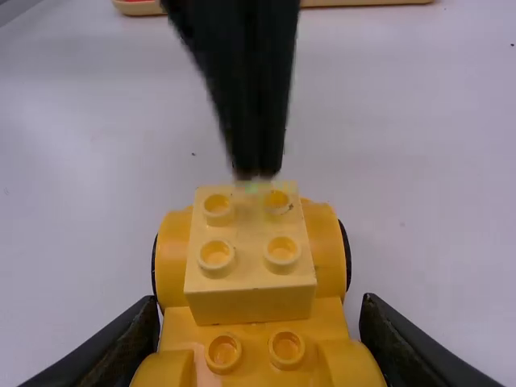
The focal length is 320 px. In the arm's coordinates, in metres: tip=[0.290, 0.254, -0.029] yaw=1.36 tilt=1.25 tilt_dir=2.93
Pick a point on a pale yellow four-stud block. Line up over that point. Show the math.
Pale yellow four-stud block: pixel (251, 305)
Spot straight below the gripper: (261, 313)
Gap right in the image ≈ -0.002 m
Gap up in the image ≈ -0.006 m (measured parallel to the ground, though from here the point appears above the landing spot)
Image right, in the arm's axes = (cos(yaw), sin(yaw)) = (cos(1.36), sin(1.36)) = (0.209, 0.978)
Image up, in the arm's axes = (-sin(yaw), cos(yaw)) = (-0.978, 0.209)
Move = gap right × image right + gap up × image up = -0.002 × (0.209, 0.978) + (-0.006) × (-0.978, 0.209) = (0.005, -0.003) m
Goal = tip + move = (0.290, 0.254) + (0.005, -0.003) = (0.295, 0.251) m
Distance to move = √(0.005² + (-0.003)²) = 0.006 m
Already lined up (within 0.02 m)? 0.006 < 0.02, so yes
